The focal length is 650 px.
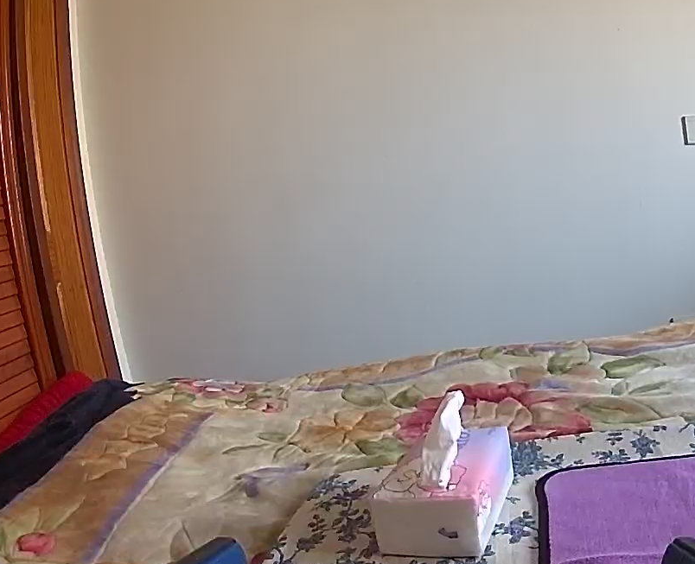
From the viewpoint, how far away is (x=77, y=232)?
189.8 centimetres

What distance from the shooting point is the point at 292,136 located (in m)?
1.839

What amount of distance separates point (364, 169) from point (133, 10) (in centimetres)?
95.2

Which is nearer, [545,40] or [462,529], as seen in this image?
[462,529]

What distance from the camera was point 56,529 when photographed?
62.0 cm

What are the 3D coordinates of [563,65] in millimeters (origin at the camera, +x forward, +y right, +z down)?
(1654, 568, -622)

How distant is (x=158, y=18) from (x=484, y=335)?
1419 millimetres

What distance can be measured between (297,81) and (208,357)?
0.876 m

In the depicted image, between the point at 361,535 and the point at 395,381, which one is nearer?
the point at 361,535

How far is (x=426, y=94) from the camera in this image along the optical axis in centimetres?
174.5

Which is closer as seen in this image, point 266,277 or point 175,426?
point 175,426

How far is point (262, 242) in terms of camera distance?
1.903m

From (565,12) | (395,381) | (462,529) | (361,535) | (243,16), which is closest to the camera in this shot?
(462,529)

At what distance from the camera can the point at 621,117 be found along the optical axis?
1.635 metres

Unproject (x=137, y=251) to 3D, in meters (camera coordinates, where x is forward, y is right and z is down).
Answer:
(1.992, -0.675, -0.113)

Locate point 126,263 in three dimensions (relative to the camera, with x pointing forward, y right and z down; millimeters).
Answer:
(2007, -716, -78)

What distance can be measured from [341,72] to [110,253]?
0.918 meters

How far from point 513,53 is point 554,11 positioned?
6.89 inches

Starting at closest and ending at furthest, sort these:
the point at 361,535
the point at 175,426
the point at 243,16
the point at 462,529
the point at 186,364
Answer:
the point at 462,529 → the point at 361,535 → the point at 175,426 → the point at 243,16 → the point at 186,364

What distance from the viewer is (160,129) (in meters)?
1.917

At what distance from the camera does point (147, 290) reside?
2.006 meters

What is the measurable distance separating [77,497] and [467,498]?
0.481 metres

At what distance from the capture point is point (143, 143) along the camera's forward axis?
1.936 meters
